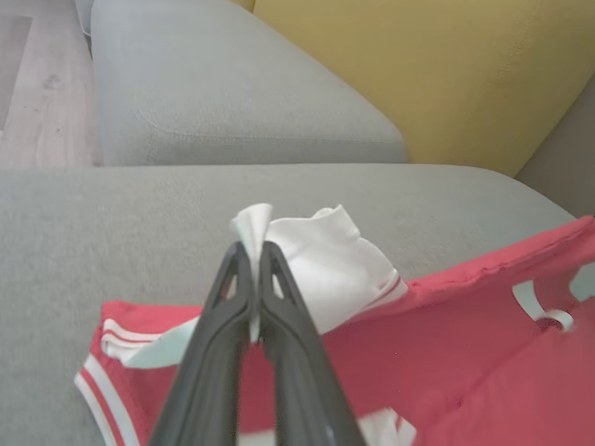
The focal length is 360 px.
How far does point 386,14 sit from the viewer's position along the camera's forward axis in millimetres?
864

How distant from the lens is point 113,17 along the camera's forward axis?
86.7 cm

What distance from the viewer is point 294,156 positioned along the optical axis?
60.6 cm

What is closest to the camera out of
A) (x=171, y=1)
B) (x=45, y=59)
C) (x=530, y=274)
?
(x=530, y=274)

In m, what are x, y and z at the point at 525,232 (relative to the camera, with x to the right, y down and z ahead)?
(0.281, 0.011, 0.475)

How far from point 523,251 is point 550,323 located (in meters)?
0.096

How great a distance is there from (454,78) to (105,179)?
0.683m

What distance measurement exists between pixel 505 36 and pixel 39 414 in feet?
2.699

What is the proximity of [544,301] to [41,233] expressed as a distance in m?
0.429

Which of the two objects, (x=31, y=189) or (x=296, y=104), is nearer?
(x=31, y=189)

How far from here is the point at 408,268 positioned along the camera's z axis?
331 millimetres

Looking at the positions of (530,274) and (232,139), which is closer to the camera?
(530,274)

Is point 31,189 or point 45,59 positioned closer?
point 31,189

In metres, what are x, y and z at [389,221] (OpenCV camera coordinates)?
(0.095, -0.002, 0.389)

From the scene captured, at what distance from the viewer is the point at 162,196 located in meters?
0.319

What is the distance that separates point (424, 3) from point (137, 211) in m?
0.779

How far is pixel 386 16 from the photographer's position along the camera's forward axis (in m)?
0.864

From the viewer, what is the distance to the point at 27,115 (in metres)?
0.989

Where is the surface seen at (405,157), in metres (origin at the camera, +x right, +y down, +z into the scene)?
(0.222, -0.136, 0.773)

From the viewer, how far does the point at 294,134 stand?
1.981 ft

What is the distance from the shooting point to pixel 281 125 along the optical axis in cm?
60.0

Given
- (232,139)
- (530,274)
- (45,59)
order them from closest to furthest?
(530,274) → (232,139) → (45,59)

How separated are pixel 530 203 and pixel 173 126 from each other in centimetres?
54.8
